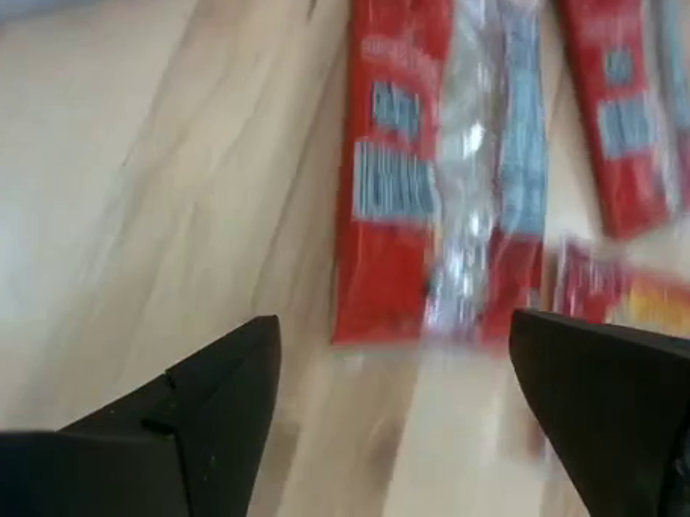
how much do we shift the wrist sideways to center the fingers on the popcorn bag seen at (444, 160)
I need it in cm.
Right: 3.0 cm

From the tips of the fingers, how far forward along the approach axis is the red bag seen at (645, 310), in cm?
14.0 cm

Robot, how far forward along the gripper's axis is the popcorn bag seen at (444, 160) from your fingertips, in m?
0.115 m

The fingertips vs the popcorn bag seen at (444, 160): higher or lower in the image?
Lower

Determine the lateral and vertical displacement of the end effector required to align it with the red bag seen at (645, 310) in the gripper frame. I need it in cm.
Right: 14.9 cm; down: 6.5 cm

